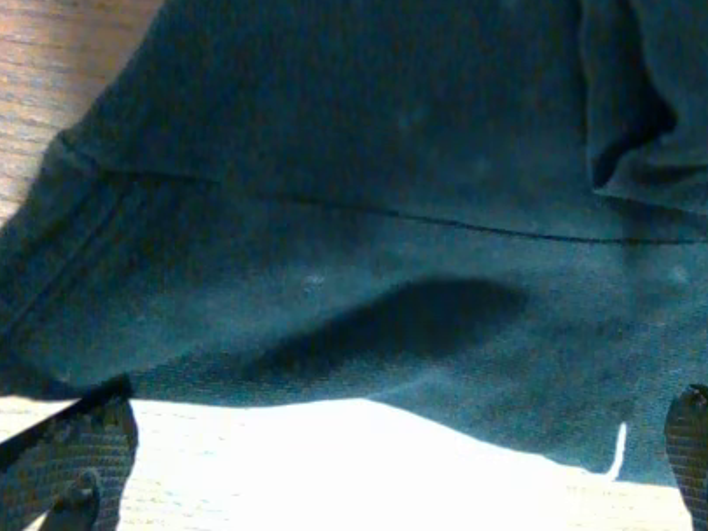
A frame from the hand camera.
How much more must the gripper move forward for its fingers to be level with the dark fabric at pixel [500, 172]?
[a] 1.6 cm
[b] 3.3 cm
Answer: [b]
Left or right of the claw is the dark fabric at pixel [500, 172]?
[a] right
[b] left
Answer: [a]
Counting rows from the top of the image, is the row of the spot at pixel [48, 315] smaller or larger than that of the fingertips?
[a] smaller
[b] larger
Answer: [a]
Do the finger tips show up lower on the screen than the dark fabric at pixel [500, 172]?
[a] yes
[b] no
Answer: [a]
